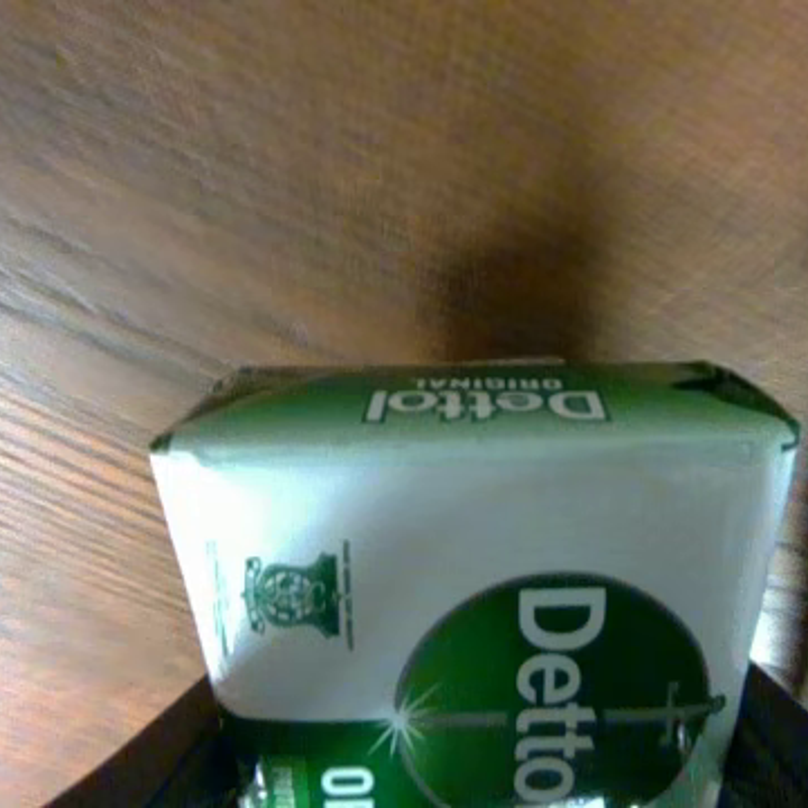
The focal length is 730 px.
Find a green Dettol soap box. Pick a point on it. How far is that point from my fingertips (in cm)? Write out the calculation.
Where the fingertips would meet: at (482, 663), depth ≈ 9.5 cm
Green Dettol soap box: at (474, 535), depth ≈ 5.7 cm
Forward = object depth - fingertip depth = 5.7 - 9.5 = -3.8 cm
Right of the fingertips ≈ 0.0 cm
Down from the fingertips ≈ -2.4 cm
Straight-line distance = sqrt(forward^2 + right^2 + down^2) = sqrt((-3.8)^2 + 0.0^2 + (-2.4)^2) = 4.5 cm
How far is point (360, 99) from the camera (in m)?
0.09
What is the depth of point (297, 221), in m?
0.10
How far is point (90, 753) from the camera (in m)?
0.13
